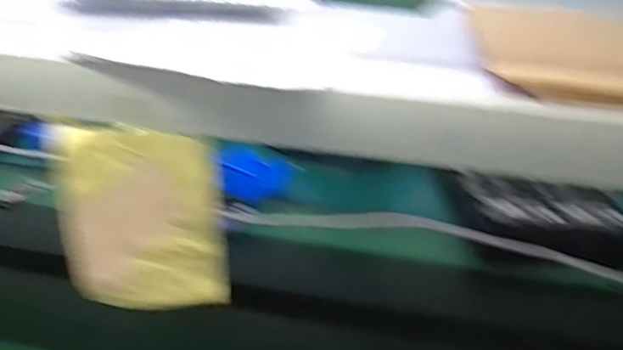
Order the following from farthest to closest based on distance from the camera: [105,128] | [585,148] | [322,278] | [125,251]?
[322,278], [125,251], [105,128], [585,148]

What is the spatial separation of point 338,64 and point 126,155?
0.19 m

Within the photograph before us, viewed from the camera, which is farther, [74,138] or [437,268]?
[437,268]

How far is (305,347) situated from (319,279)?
0.43 m

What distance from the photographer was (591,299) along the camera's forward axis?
1.21 metres

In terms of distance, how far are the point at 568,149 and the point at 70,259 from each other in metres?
0.42

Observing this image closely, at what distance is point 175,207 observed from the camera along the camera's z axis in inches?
17.47

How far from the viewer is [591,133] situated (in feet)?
1.19

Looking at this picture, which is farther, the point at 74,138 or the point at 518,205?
the point at 518,205

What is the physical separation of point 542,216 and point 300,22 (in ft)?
2.33

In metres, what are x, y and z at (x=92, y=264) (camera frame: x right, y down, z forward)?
(-0.198, 0.081, 0.479)

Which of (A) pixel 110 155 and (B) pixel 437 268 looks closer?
(A) pixel 110 155

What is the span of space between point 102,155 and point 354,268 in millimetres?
864

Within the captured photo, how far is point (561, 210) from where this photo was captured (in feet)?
3.52

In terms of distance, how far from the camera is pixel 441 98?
0.39 m

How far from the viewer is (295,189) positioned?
123.7 centimetres

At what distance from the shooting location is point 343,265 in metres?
1.22

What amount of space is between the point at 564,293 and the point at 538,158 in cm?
104.3

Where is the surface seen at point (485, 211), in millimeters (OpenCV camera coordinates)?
(348, 72, 1066)

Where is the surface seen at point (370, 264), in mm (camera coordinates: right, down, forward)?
(134, 204, 1211)

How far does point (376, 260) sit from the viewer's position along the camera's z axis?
1201mm

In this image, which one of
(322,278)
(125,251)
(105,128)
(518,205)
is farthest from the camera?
(322,278)

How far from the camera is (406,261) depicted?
1182 millimetres
